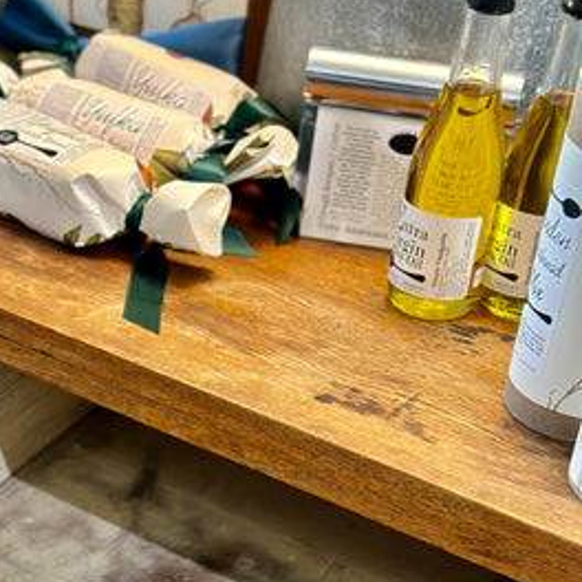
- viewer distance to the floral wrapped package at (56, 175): 5 feet
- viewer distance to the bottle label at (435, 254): 5 feet
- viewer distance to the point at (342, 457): 5 feet
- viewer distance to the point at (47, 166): 5 feet
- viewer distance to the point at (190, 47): 6 feet
